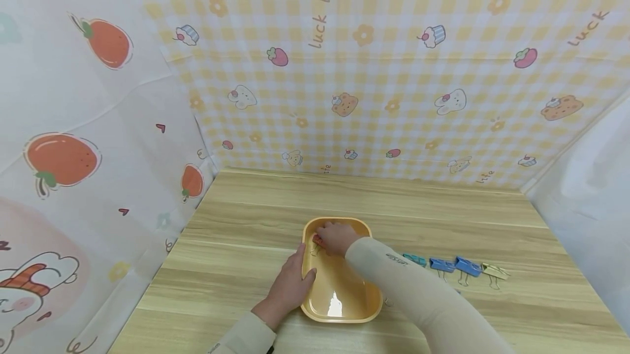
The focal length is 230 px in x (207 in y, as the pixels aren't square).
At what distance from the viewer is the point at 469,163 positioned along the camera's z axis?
2.271 feet

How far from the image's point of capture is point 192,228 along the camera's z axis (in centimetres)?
60.8

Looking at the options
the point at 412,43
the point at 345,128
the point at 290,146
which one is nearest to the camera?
the point at 412,43

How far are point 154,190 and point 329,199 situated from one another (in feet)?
1.435

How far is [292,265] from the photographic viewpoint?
46.4 cm

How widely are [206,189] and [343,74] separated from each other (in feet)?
1.776

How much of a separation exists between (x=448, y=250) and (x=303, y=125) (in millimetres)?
524

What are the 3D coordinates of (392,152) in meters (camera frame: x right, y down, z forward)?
(0.216, -0.078, 0.678)

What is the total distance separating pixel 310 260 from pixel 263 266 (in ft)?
0.367

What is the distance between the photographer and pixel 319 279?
0.517 m

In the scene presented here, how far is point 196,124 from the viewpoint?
632 millimetres

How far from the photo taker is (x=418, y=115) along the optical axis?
581mm

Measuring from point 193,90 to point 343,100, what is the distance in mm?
376

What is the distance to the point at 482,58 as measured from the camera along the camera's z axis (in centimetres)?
46.9

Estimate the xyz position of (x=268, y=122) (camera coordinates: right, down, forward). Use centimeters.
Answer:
(-13.9, -16.6, 63.7)

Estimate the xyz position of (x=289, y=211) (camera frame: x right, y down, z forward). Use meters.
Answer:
(-0.084, 0.110, 0.656)

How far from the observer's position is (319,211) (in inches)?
25.94

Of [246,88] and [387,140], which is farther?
[387,140]

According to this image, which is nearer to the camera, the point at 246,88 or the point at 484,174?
the point at 246,88

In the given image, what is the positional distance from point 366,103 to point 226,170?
0.510 meters

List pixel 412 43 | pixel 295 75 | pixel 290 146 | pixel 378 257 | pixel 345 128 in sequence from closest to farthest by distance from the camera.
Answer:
pixel 378 257, pixel 412 43, pixel 295 75, pixel 345 128, pixel 290 146

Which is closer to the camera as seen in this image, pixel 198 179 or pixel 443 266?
pixel 443 266

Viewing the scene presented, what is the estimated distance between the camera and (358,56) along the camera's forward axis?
48.4 cm
